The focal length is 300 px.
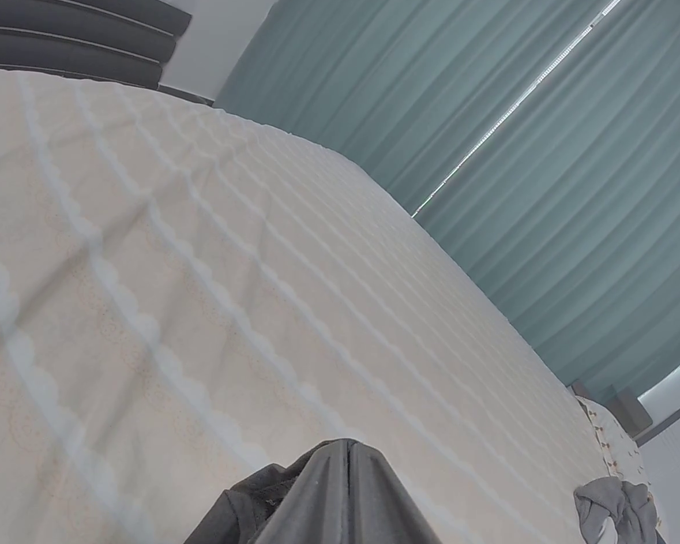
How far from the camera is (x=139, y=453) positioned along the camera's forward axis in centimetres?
12.2

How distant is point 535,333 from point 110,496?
1766mm

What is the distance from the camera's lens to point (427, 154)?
147.8 cm

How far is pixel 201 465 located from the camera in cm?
13.9

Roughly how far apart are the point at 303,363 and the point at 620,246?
1.707 meters

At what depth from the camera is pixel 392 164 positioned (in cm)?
156.3

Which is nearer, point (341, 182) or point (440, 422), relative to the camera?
point (440, 422)

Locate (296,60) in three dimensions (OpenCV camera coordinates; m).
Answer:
(-0.270, -1.311, 1.647)

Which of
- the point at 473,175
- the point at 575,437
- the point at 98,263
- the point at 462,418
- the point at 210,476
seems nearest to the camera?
the point at 210,476

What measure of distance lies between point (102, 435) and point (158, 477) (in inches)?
1.43

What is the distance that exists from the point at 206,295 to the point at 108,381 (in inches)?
4.21

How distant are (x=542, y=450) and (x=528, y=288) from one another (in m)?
1.135

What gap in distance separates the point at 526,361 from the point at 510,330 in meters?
0.180

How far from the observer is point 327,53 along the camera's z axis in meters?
1.565

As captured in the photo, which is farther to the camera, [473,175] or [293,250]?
[473,175]

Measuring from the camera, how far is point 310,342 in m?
0.278

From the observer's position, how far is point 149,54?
134.9cm

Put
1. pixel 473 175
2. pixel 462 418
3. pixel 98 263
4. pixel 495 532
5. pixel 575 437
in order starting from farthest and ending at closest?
1. pixel 473 175
2. pixel 575 437
3. pixel 462 418
4. pixel 495 532
5. pixel 98 263

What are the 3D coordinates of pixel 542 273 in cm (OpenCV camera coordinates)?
(103.4, -0.7, 135.0)

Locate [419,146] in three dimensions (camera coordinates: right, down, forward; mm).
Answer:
(407, -659, 1487)

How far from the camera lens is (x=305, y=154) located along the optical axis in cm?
81.9

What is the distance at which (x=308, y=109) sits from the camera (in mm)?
1686
